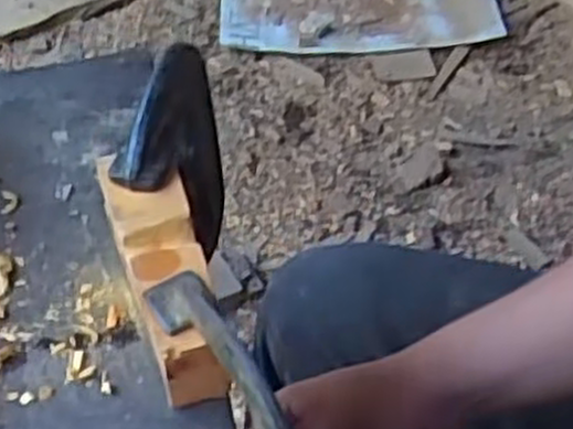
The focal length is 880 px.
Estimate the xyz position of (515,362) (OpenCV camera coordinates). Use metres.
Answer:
(0.124, 0.082, 0.498)

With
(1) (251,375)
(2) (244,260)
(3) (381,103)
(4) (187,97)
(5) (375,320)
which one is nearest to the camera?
(1) (251,375)

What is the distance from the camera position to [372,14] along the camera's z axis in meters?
1.808

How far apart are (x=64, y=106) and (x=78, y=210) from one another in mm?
74

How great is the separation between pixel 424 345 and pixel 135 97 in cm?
21.2

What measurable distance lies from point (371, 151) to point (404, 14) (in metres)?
0.392

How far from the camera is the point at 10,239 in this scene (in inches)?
15.31

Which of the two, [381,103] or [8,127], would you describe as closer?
[8,127]

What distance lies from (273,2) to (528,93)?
1.767 feet

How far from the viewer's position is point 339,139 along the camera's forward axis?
5.175ft

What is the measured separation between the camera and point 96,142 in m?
0.429

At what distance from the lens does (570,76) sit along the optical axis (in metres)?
1.667

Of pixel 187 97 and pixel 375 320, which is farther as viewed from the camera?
pixel 375 320

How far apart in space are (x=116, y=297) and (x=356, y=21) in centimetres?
149.5

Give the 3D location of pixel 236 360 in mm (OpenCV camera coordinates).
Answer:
(-16, 47, 281)

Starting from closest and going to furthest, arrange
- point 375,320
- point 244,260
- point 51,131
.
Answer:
1. point 51,131
2. point 375,320
3. point 244,260

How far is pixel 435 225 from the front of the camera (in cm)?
142.3

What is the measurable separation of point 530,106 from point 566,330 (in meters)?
1.178

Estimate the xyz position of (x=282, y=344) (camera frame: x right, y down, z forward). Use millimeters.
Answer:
(-4, 100, 677)

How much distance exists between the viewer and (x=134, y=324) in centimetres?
36.0

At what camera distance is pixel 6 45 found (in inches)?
68.93

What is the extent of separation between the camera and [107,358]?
0.350 metres

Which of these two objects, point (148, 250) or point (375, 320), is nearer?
point (148, 250)
